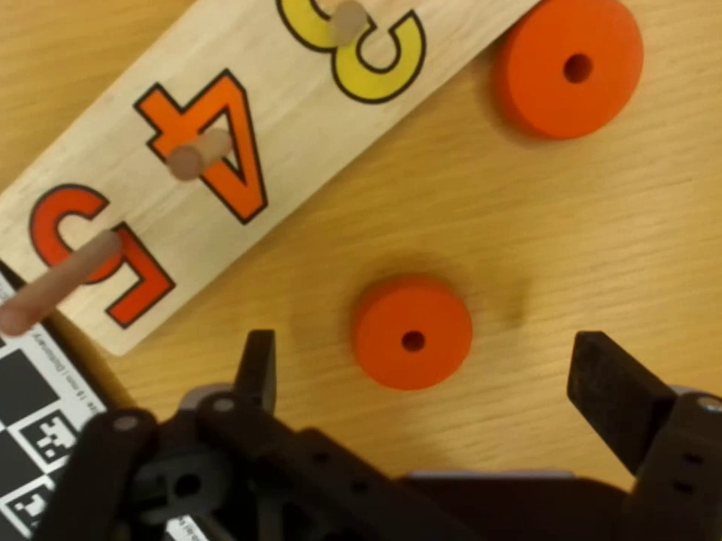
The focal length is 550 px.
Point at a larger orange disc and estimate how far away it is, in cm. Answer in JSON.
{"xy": [553, 90], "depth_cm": 14.3}
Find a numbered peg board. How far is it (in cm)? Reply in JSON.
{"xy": [303, 150], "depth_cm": 14.3}
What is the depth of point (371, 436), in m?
0.189
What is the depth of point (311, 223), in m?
0.162
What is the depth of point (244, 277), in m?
0.167
